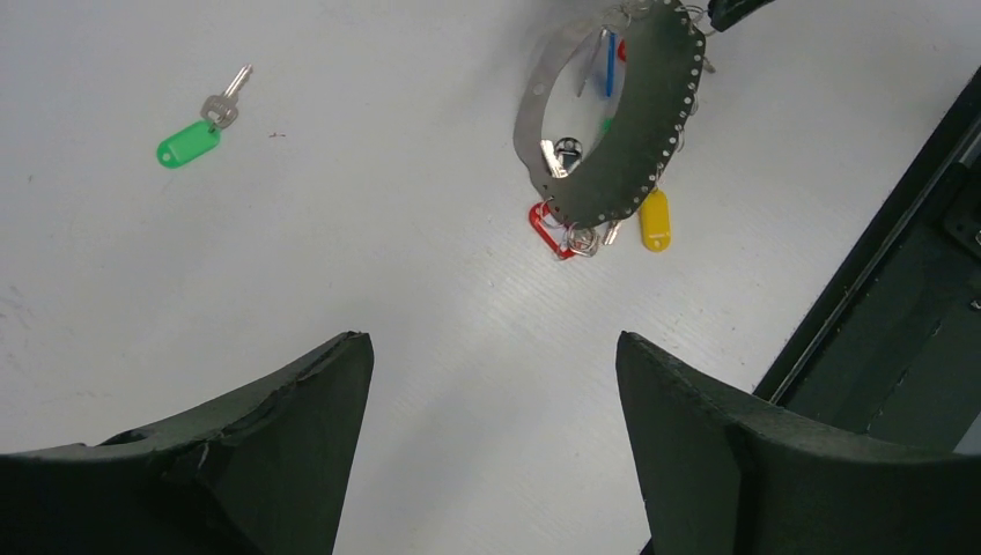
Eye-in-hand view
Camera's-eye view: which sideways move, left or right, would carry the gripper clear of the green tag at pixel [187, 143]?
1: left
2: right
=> 2
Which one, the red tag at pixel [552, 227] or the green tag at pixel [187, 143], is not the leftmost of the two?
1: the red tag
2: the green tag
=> 1
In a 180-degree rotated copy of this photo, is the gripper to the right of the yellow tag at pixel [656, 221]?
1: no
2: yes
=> 2
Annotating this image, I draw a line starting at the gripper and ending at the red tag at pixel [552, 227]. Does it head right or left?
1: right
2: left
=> 1
